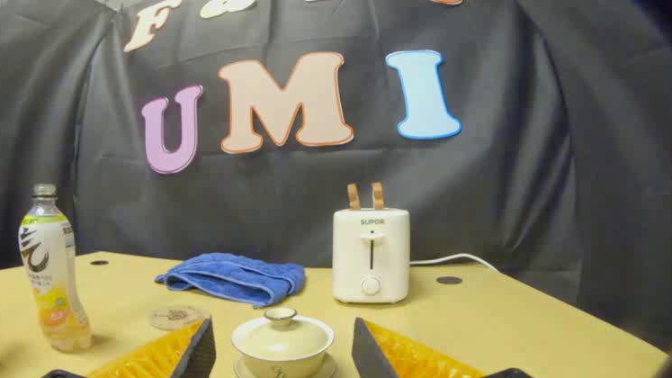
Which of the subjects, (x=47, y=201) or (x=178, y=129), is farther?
(x=178, y=129)

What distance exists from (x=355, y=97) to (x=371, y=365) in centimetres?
82.6

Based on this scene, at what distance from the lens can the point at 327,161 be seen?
2.699 ft

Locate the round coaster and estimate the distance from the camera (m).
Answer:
(176, 317), 0.350 m

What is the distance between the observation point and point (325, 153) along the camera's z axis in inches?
32.50

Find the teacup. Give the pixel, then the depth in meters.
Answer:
(282, 350), 0.201 meters

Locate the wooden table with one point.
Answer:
[523,346]

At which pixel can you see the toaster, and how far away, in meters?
(370, 256), 0.471 meters

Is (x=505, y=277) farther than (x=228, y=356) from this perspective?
Yes

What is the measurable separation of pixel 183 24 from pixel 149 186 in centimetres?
81.5

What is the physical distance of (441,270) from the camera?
0.699m

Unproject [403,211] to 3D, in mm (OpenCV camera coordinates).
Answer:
(118, 43, 490)

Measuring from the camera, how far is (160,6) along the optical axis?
38.07 inches

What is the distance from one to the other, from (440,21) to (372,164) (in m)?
0.640

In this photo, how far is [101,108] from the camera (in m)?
0.882

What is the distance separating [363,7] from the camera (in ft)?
2.791

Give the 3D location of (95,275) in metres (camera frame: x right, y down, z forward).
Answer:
(-0.598, 0.243, 0.510)

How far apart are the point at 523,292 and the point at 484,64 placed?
722 millimetres

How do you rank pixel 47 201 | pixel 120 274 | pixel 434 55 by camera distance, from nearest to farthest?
pixel 47 201 < pixel 120 274 < pixel 434 55

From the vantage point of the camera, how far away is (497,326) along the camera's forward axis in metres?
0.324

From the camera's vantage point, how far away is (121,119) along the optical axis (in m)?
0.905
